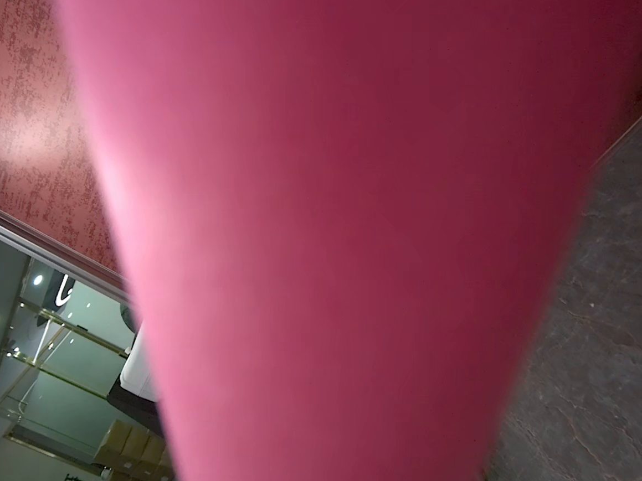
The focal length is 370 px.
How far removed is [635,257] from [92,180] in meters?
0.799

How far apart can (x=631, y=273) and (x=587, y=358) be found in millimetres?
104

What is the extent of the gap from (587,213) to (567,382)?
226 mm

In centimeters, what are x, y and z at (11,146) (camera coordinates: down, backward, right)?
(-15.0, -61.0, -53.1)

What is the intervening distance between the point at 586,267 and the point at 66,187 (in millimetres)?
818

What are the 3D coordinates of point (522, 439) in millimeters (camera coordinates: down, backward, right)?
(223, -455, 239)

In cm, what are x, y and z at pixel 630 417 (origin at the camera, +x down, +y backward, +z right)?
(16.2, -38.0, 30.2)

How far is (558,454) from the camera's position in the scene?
0.415 meters

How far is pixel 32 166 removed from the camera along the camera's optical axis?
0.626 metres

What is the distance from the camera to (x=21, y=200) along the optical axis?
65.3cm

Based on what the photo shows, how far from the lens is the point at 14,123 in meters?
0.594

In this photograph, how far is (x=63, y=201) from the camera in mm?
654

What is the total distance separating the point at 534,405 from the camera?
46.5cm

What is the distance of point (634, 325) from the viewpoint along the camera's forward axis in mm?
419

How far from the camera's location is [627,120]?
2.005ft

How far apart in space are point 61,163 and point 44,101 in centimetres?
9.5

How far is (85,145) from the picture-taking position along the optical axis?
0.612m
